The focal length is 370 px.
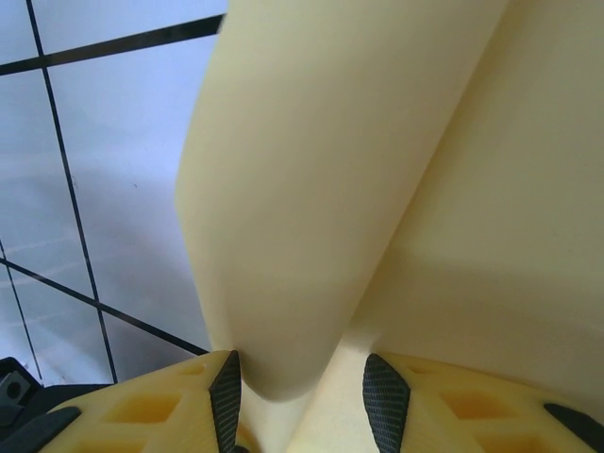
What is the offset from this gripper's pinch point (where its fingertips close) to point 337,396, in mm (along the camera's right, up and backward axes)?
(8, -11, -8)

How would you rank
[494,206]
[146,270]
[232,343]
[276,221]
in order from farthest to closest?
[146,270] > [232,343] > [276,221] > [494,206]

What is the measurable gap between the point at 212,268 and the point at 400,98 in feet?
0.227

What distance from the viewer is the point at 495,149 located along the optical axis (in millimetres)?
63

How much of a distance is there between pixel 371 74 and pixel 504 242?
3.9 cm

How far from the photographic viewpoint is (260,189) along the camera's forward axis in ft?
0.292

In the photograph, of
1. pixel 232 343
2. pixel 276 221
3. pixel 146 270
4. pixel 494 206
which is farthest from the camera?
pixel 146 270

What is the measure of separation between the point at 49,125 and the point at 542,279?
0.557 feet

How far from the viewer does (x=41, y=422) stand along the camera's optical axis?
0.061m

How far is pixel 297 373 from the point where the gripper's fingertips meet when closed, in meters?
0.010

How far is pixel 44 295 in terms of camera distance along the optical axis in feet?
0.654

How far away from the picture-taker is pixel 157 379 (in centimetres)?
7.5

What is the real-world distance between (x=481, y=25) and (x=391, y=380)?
69 millimetres

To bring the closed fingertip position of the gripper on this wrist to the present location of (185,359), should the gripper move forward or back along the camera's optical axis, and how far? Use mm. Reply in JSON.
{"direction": "forward", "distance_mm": 45}

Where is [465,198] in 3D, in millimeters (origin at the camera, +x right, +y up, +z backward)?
(30, 6, -68)

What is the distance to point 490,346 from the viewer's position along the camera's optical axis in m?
0.074

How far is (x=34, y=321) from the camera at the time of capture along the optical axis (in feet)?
0.722

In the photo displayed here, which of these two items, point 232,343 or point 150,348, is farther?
point 150,348

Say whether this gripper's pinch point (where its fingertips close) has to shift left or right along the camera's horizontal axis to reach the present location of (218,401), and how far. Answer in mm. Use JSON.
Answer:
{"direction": "left", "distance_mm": 20}

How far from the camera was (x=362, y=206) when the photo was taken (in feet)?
0.250

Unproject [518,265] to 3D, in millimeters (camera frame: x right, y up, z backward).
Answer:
(39, -6, -67)

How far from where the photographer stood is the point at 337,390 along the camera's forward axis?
100 mm

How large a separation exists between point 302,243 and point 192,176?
0.039 m

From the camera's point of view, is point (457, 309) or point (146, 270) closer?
point (457, 309)

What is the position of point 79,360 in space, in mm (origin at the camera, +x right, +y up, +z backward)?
(-119, -70, -197)

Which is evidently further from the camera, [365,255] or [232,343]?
[232,343]

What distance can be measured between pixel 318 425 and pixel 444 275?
6.3cm
